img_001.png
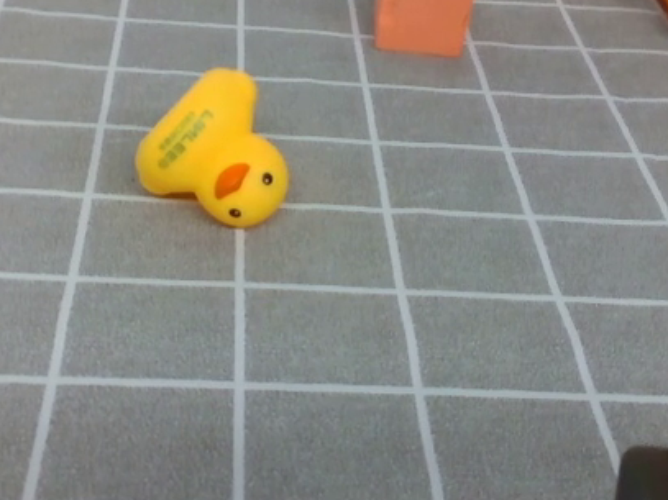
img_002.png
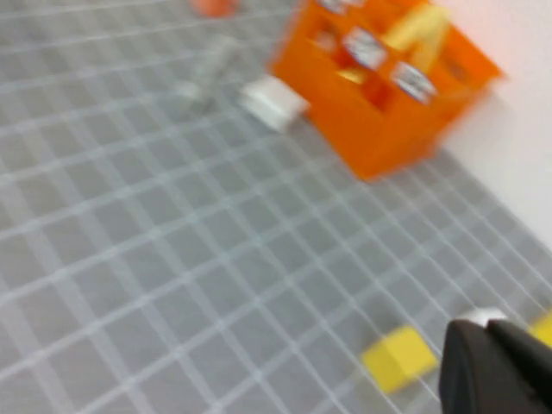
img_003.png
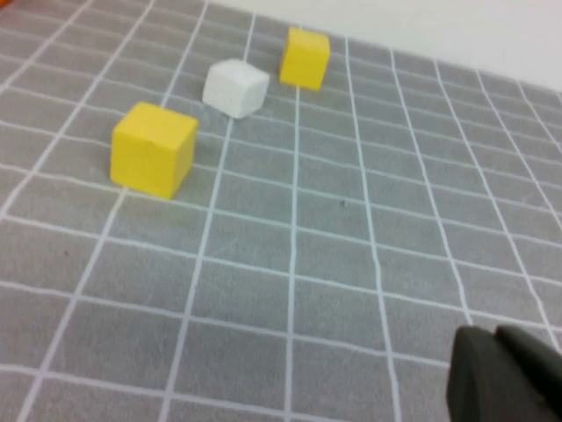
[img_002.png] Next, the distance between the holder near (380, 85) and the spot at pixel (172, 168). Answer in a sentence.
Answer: Taking depth into account, the holder near (380, 85) and the spot at pixel (172, 168) are 23.8 cm apart.
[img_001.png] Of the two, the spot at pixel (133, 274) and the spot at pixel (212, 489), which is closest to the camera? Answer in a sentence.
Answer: Of the spot at pixel (133, 274) and the spot at pixel (212, 489), the lower depth value goes to the spot at pixel (212, 489).
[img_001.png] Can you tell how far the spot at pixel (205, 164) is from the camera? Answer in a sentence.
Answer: The photo places the spot at pixel (205, 164) at a depth of 32.5 cm.
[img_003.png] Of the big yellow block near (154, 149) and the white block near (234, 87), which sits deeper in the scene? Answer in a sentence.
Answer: Comparing the big yellow block near (154, 149) with the white block near (234, 87), the object at greater depth is the white block.
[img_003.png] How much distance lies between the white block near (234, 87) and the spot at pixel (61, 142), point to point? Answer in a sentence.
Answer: The estimated distance from the spot at pixel (61, 142) to the white block near (234, 87) is 12.5 cm.
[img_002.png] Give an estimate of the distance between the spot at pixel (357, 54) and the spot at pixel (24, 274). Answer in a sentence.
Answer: In the real scene, the spot at pixel (357, 54) and the spot at pixel (24, 274) are separated by 38.1 cm, point to point.
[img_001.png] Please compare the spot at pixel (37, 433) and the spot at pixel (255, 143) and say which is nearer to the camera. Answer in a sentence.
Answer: For the spot at pixel (37, 433) versus the spot at pixel (255, 143), closer to the camera is the spot at pixel (37, 433).
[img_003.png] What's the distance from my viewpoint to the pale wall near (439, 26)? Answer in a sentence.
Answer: The pale wall near (439, 26) has a depth from the camera of 57.1 cm.
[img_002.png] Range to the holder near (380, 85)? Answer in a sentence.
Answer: The scene depth at the holder near (380, 85) is 55.2 cm.
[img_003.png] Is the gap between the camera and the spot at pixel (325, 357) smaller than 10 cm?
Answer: no
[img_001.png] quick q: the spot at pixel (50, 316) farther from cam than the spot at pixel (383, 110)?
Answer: no
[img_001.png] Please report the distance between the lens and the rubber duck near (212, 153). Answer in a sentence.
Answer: The rubber duck near (212, 153) has a depth from the camera of 32.5 cm.
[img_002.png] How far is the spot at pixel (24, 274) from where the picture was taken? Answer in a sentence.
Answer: Relative to the camera, the spot at pixel (24, 274) sits at a depth of 37.7 cm.
